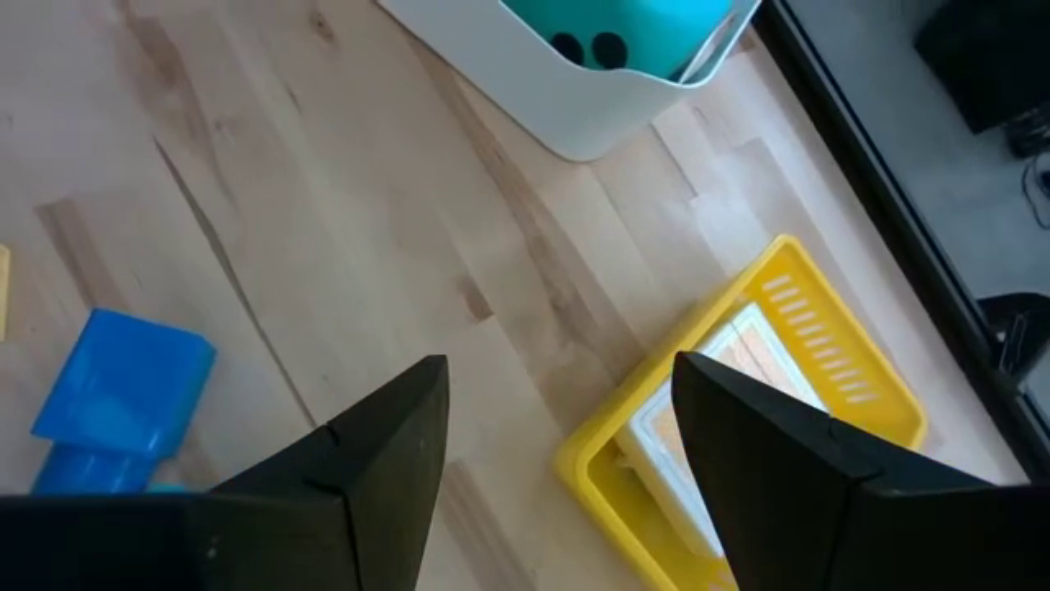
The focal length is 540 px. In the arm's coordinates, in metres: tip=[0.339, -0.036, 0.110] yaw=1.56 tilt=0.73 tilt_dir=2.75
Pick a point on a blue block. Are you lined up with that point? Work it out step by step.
Blue block: at (125, 394)
Where the gripper would land if it went straight down: (455, 422)
Offset right in the image ≈ -0.106 m
Offset up in the image ≈ 0.002 m
Image right, in the arm's axes = (cos(yaw), sin(yaw)) = (cos(1.56), sin(1.56)) = (0.011, 1.000)
Image up, in the arm's axes = (-sin(yaw), cos(yaw)) = (-1.000, 0.011)
Move = offset right × image right + offset up × image up = -0.106 × (0.011, 1.000) + 0.002 × (-1.000, 0.011) = (-0.003, -0.106) m
New position = tip + move = (0.339, -0.036) + (-0.003, -0.106) = (0.336, -0.142) m
Length of the move = √((-0.003)² + (-0.106)²) = 0.106 m
Lined up (within 0.02 m)? 0.106 ≥ 0.02, so no
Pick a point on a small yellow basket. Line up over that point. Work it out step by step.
Small yellow basket: at (858, 384)
Where the gripper would land if it went straight down: (455, 422)
Offset right in the image ≈ 0.189 m
Offset up in the image ≈ 0.019 m
Image right, in the arm's axes = (cos(yaw), sin(yaw)) = (cos(1.56), sin(1.56)) = (0.011, 1.000)
Image up, in the arm's axes = (-sin(yaw), cos(yaw)) = (-1.000, 0.011)
Move = offset right × image right + offset up × image up = 0.189 × (0.011, 1.000) + 0.019 × (-1.000, 0.011) = (-0.017, 0.189) m
New position = tip + move = (0.339, -0.036) + (-0.017, 0.189) = (0.322, 0.153) m
Length of the move = √((-0.017)² + 0.189²) = 0.190 m
Already lined up (within 0.02 m)? 0.190 ≥ 0.02, so no
